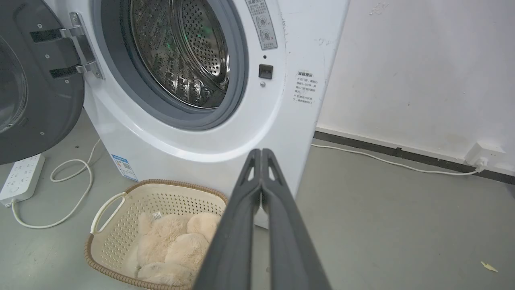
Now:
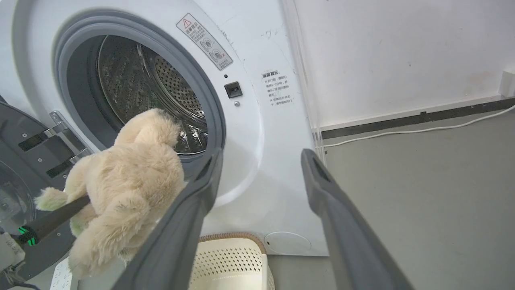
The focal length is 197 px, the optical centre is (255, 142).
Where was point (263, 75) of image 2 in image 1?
[298, 73]
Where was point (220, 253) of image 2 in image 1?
[188, 201]
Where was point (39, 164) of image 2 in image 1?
[45, 60]
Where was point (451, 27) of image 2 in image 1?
[456, 88]
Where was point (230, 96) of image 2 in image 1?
[259, 75]
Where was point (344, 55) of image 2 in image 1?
[360, 72]
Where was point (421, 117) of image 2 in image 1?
[395, 151]
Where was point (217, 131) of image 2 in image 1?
[233, 99]
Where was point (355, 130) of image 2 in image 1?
[338, 140]
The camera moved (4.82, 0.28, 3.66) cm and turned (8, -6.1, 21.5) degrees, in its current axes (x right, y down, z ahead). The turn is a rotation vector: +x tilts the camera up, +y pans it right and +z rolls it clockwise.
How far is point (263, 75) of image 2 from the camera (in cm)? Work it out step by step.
In image 1: (298, 73)
Lens distortion: small
Without the rotation = (298, 73) rotated by (-8, 6.1, -21.5) degrees = (295, 87)
Parallax in x = 295 - 263 = 32 px
Pixels from centre = 295 - 255 = 40 px
Depth = (focal length * move right - pixels from centre * move ahead) / parallax = (197 * 4.82 - 40 * 3.66) / 32 = (949.54 - 146.4) / 32 = 803.14 / 32 = 25.1 cm
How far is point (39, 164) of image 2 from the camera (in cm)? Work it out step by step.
In image 1: (45, 60)
Lens distortion: too large to triangulate
Depth ≈ 39.2 cm
